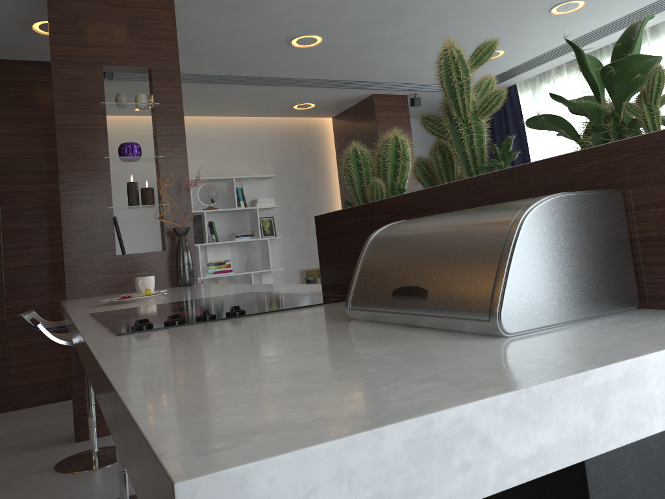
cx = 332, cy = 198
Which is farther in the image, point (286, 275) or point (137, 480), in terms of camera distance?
point (286, 275)

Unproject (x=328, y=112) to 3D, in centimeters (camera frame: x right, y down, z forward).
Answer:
(-5, -105, 697)

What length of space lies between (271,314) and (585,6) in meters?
4.32

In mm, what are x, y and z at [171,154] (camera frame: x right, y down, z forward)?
(-983, -268, 3495)

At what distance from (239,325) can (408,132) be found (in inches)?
225

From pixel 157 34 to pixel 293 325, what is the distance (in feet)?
10.2

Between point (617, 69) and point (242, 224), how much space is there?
20.2 ft

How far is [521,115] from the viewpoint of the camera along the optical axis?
661cm

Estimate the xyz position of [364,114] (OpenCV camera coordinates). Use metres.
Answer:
(0.37, -0.96, 6.55)

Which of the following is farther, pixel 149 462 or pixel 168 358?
pixel 168 358

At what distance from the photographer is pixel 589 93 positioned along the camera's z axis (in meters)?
5.84

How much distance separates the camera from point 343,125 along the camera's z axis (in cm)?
701

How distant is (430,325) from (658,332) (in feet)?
0.82

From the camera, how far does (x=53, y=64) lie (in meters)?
3.27

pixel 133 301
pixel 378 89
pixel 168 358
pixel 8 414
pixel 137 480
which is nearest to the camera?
pixel 137 480

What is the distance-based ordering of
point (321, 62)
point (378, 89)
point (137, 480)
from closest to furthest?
point (137, 480) < point (321, 62) < point (378, 89)

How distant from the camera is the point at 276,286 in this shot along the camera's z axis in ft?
7.14

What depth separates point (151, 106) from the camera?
3.50 m

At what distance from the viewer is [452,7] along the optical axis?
13.9 ft

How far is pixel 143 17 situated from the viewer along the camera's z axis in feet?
11.6

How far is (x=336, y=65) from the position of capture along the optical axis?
527cm

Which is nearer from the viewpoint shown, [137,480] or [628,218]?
[137,480]

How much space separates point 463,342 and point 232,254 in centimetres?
618
